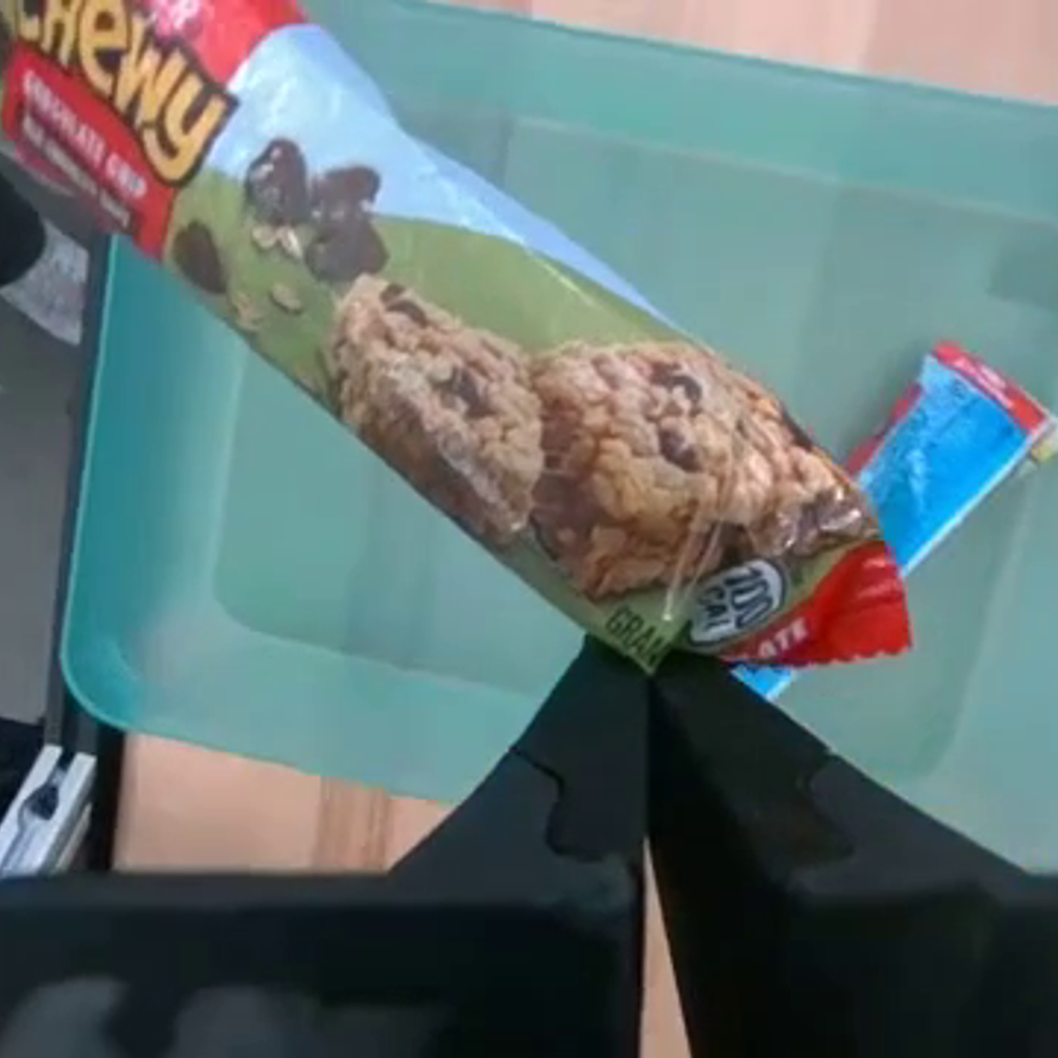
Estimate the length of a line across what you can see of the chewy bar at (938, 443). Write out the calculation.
Real size ≈ 3.5 cm
Edge pixels: (901, 398), (983, 498)
Size in pixels = √((983 − 901)² + (498 − 398)²) = 129 px
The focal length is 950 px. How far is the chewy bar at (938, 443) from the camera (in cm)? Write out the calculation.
Distance from the camera = focal length × real size ÷ size in pixels = 950 × 3.5 ÷ 129 = 25.8 cm
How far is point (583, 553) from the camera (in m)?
0.08
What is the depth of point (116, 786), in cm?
28.8
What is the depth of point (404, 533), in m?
0.29
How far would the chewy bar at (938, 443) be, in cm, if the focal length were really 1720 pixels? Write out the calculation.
Distance from the camera = focal length × real size ÷ size in pixels = 1720 × 3.5 ÷ 129 = 46.7 cm
